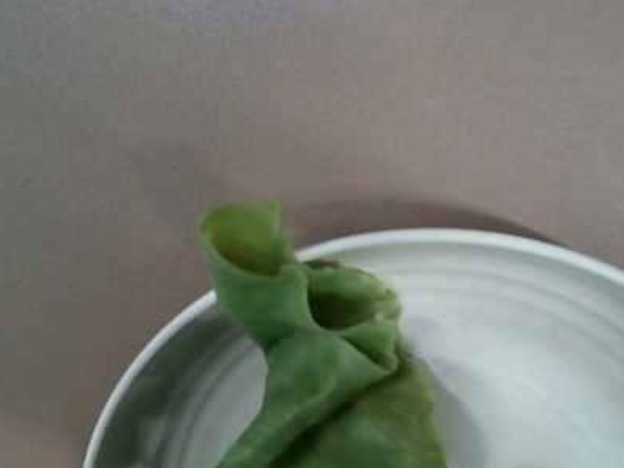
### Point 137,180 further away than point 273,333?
Yes

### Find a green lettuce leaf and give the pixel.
315,451

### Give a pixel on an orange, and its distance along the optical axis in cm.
I can't answer that: there isn't an orange in the photo.

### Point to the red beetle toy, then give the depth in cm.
I'd need a view that shows the red beetle toy, and this one doesn't.

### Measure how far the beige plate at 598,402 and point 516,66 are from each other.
About 8.9 cm apart.

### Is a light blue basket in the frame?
No

